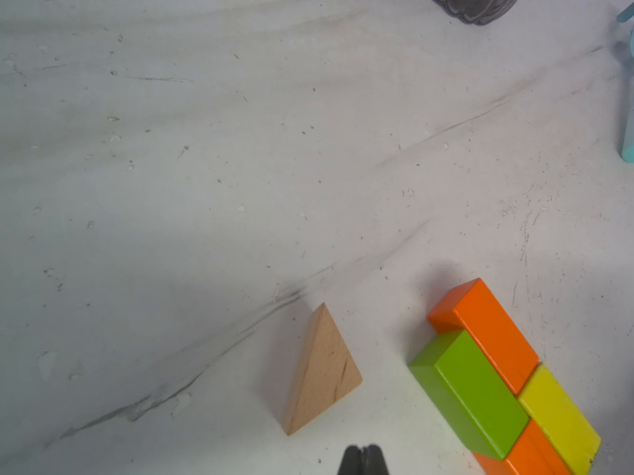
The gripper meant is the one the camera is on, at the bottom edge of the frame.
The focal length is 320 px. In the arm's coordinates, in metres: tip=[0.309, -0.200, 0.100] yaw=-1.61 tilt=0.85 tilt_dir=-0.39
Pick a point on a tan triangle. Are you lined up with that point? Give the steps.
Tan triangle: at (327, 376)
Going straight down, the gripper lands at: (309, 435)
Offset right in the image ≈ 0.000 m
Offset up in the image ≈ 0.026 m
Image right, in the arm's axes = (cos(yaw), sin(yaw)) = (cos(-1.61), sin(-1.61)) = (-0.039, -0.999)
Image up, in the arm's axes = (-sin(yaw), cos(yaw)) = (0.999, -0.039)
Move = offset right * image right + offset up * image up = 0.000 * (-0.039, -0.999) + 0.026 * (0.999, -0.039) = (0.026, -0.001) m
Target = tip + move = (0.309, -0.200) + (0.026, -0.001) = (0.335, -0.201) m
Distance to move = sqrt(0.026^2 + (-0.001)^2) = 0.026 m
Lined up (within 0.02 m)? 0.026 >= 0.02, so no
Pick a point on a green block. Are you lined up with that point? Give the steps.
Green block: at (454, 373)
Going straight down, the gripper lands at: (309, 435)
Offset right in the image ≈ 0.069 m
Offset up in the image ≈ 0.029 m
Image right, in the arm's axes = (cos(yaw), sin(yaw)) = (cos(-1.61), sin(-1.61)) = (-0.039, -0.999)
Image up, in the arm's axes = (-sin(yaw), cos(yaw)) = (0.999, -0.039)
Move = offset right * image right + offset up * image up = 0.069 * (-0.039, -0.999) + 0.029 * (0.999, -0.039) = (0.026, -0.070) m
Target = tip + move = (0.309, -0.200) + (0.026, -0.070) = (0.335, -0.270) m
Distance to move = sqrt(0.026^2 + (-0.070)^2) = 0.075 m
Lined up (within 0.02 m)? 0.075 >= 0.02, so no
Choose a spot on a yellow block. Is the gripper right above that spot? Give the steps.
Yellow block: at (575, 440)
Going straight down, the gripper lands at: (309, 435)
Offset right in the image ≈ 0.151 m
Offset up in the image ≈ -0.005 m
Image right, in the arm's axes = (cos(yaw), sin(yaw)) = (cos(-1.61), sin(-1.61)) = (-0.039, -0.999)
Image up, in the arm's axes = (-sin(yaw), cos(yaw)) = (0.999, -0.039)
Move = offset right * image right + offset up * image up = 0.151 * (-0.039, -0.999) + (-0.005) * (0.999, -0.039) = (-0.011, -0.151) m
Target = tip + move = (0.309, -0.200) + (-0.011, -0.151) = (0.298, -0.351) m
Distance to move = sqrt((-0.011)^2 + (-0.151)^2) = 0.151 m
Lined up (within 0.02 m)? 0.151 >= 0.02, so no
